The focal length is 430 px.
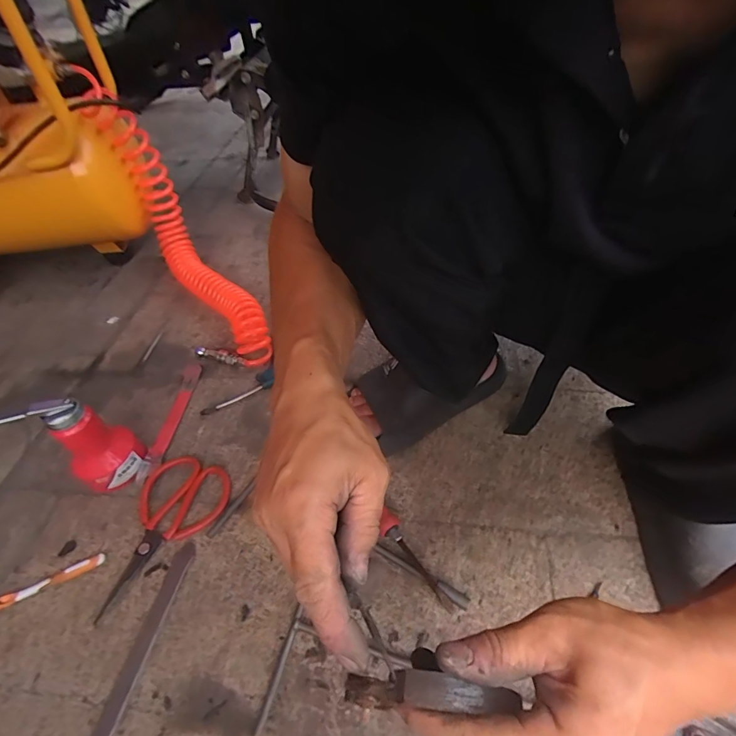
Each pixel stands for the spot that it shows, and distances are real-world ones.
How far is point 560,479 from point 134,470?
0.527 meters

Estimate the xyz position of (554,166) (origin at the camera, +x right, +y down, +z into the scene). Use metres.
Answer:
(0.095, -0.102, 0.217)

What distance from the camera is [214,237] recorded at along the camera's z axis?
91.9 cm

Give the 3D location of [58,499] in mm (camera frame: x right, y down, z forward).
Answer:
(-389, 165, 537)

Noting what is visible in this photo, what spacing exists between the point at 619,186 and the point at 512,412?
40.7 cm

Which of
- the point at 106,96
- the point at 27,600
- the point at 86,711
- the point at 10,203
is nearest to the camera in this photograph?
the point at 86,711

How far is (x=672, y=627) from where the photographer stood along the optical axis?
202mm

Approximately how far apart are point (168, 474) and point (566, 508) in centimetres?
48.3

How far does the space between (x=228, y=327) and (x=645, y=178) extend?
63.7cm

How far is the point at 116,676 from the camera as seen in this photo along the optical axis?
411 millimetres

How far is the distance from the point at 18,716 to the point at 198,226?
84.2 cm

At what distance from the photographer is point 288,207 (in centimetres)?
34.9

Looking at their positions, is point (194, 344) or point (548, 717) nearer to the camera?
point (548, 717)

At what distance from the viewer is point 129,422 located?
598mm

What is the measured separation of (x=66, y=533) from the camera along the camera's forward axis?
1.663 ft

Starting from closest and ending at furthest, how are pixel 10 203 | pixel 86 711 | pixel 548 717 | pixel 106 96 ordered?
pixel 548 717 → pixel 86 711 → pixel 10 203 → pixel 106 96

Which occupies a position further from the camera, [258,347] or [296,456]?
[258,347]

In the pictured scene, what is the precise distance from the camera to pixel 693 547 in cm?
40.1

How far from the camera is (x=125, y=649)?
0.425 metres

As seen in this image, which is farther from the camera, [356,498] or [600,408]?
[600,408]

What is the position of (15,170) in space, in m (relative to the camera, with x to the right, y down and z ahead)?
(-0.511, -0.286, 0.621)

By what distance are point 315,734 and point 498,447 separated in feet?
1.153

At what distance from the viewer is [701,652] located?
19.1 centimetres
